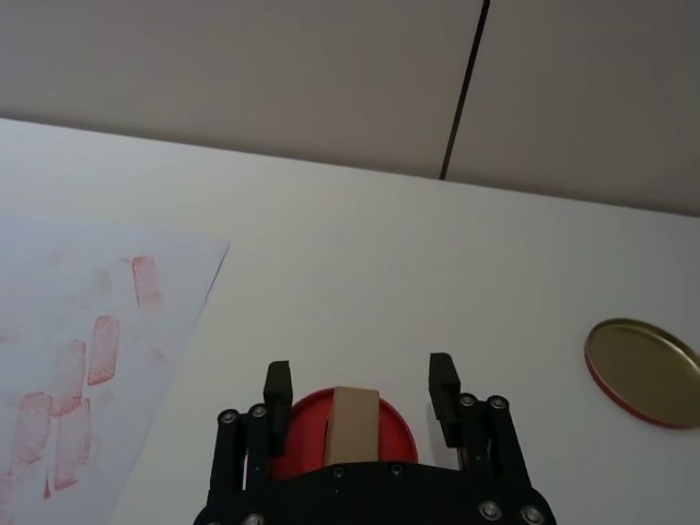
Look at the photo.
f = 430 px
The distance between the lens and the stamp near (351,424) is 17 centimeters.
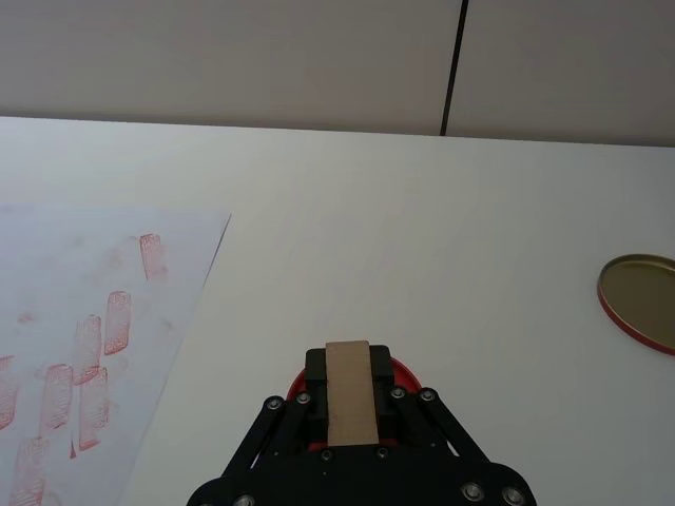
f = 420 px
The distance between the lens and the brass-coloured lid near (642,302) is 22 centimeters.
